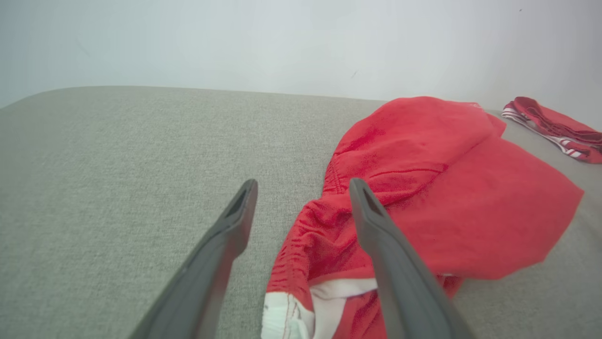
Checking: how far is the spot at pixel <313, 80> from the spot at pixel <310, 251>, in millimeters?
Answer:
The segment joining the spot at pixel <313, 80> and the spot at pixel <310, 251> has a length of 511mm.
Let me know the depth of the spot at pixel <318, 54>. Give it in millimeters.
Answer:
In camera coordinates, the spot at pixel <318, 54> has a depth of 530mm.
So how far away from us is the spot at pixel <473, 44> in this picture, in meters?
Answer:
The spot at pixel <473, 44> has a depth from the camera of 0.555m.
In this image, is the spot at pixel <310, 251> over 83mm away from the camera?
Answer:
yes
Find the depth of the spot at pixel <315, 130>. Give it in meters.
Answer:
The spot at pixel <315, 130> lies at roughly 0.286m from the camera.
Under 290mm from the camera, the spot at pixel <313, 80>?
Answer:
no
